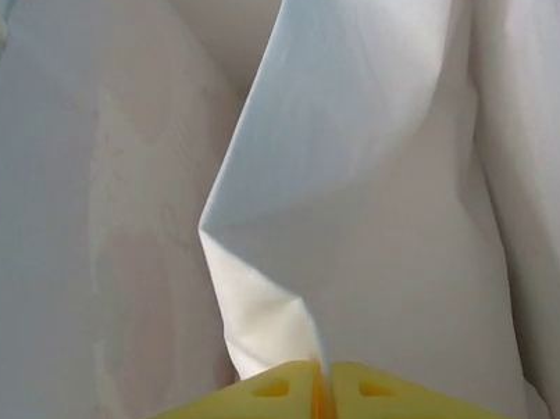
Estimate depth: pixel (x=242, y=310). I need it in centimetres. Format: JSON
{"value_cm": 10.6}
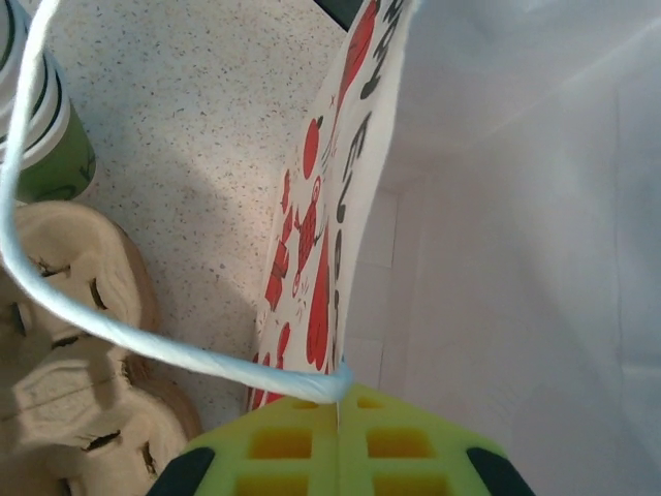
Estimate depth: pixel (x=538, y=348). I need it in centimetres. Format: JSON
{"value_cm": 20.7}
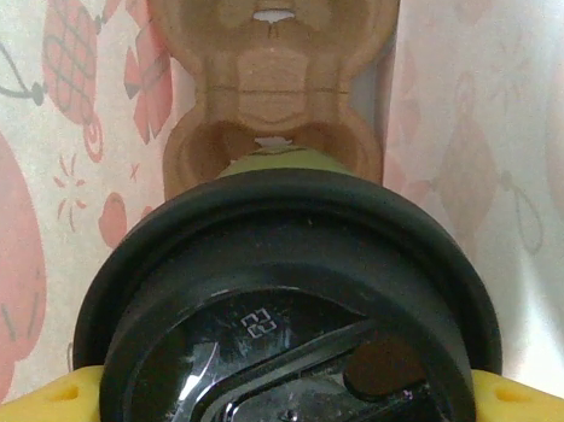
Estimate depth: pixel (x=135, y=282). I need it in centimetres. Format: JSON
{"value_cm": 9.1}
